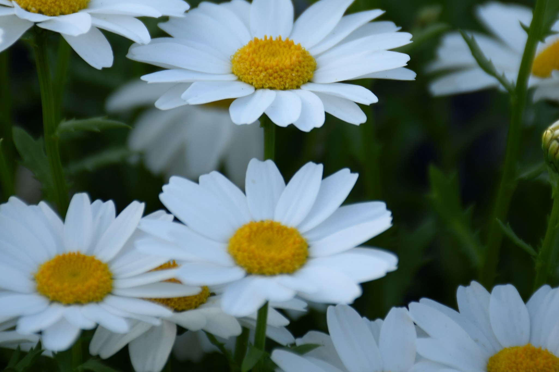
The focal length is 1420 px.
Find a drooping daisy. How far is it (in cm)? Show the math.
Pixel: (276, 58)
Opposite edges: (127, 56), (407, 58)
Size in pixels = sqrt((407 - 127)^2 + (58 - 56)^2) = 280 px
Real size: about 5.5 cm
Distance = focal length * real size / size in pixels = 1420 * 5.5 / 280 = 27.9 cm
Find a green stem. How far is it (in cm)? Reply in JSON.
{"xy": [519, 106], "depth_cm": 29.3}
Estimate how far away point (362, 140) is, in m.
0.320
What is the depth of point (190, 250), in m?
0.242
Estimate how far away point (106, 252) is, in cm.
26.0
